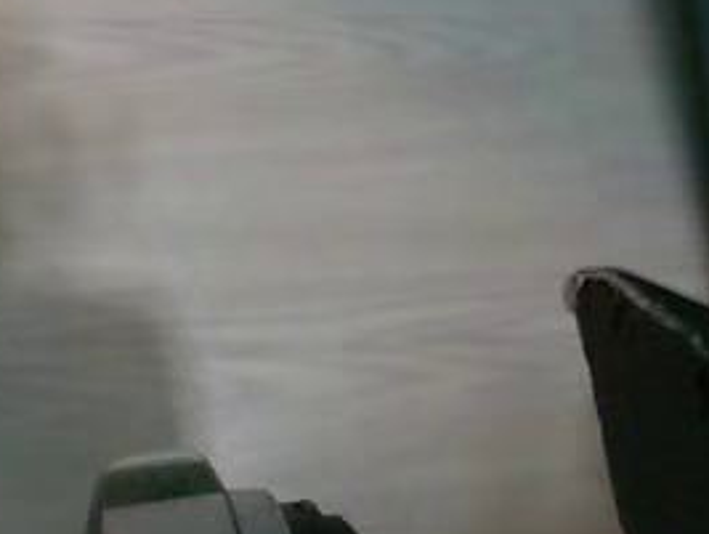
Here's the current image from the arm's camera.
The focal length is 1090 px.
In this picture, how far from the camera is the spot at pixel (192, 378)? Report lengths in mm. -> Roughly 518 millimeters from the viewpoint.
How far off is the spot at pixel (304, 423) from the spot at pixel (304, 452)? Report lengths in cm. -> About 1.3 centimeters apart.
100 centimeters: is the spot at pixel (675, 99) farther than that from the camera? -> no
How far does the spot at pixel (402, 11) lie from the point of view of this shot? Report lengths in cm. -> It's roughly 57.5 centimeters from the lens.
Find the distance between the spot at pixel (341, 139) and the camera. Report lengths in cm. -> Close to 55.4 centimeters.
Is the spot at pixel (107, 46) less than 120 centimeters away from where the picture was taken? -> yes
